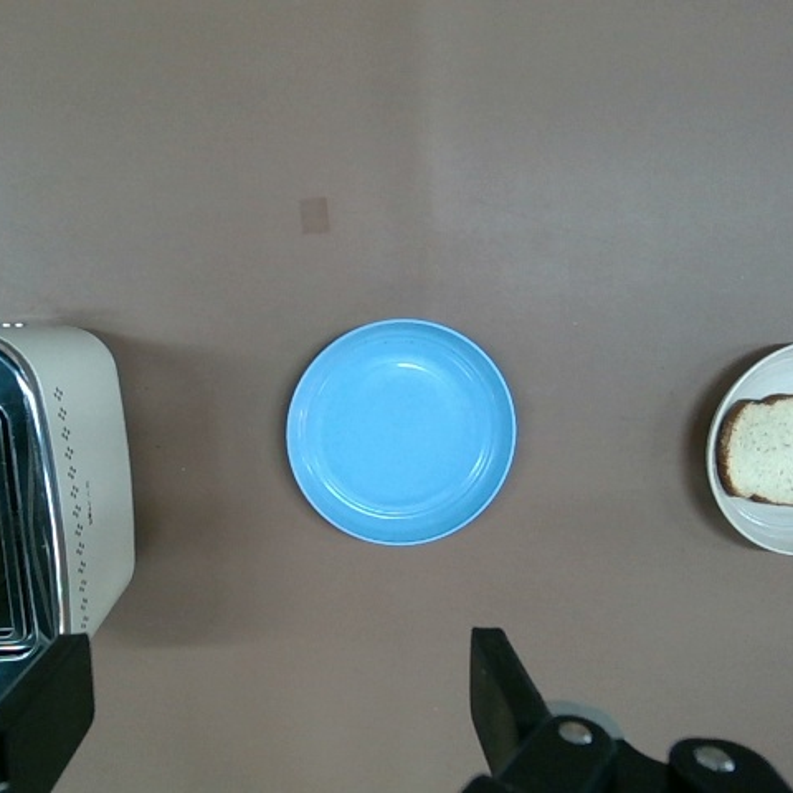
In the camera's view, shifting the gripper which way, left or right, would widen the sideways gap to the toaster?
Right.

Fill the blank with right or left so the sentence is incorrect for the camera view: 'The gripper is not to the ___ of the toaster.'
Right.

